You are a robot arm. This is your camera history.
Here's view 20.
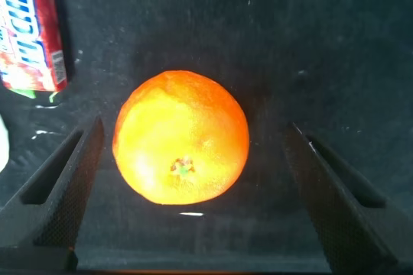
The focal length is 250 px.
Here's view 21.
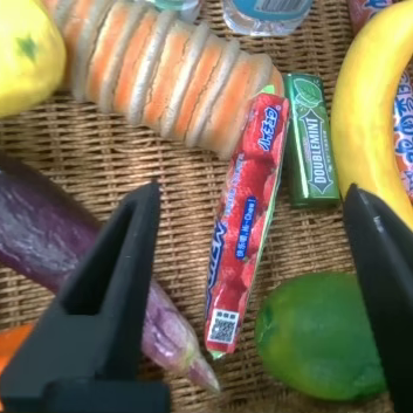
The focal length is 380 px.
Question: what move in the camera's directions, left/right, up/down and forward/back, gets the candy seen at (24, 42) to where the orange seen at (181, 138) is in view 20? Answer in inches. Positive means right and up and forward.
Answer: (+3.0, -1.9, -0.4)

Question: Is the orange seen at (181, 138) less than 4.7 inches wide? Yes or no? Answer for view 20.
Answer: Yes.

